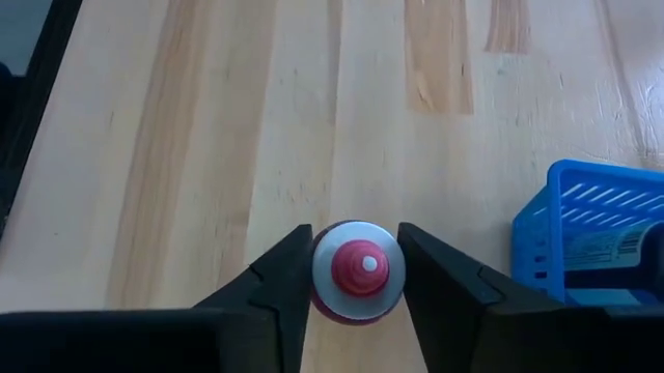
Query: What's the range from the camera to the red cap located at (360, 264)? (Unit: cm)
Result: 9.0 centimeters
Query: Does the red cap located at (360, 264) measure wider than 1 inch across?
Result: No
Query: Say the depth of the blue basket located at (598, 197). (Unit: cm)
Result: 15.9 centimeters
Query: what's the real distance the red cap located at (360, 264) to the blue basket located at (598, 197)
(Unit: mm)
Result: 138 millimeters
